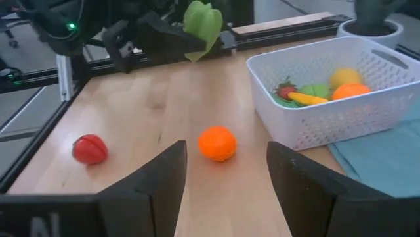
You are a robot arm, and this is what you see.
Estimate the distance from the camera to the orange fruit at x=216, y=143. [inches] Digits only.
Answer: 11.3
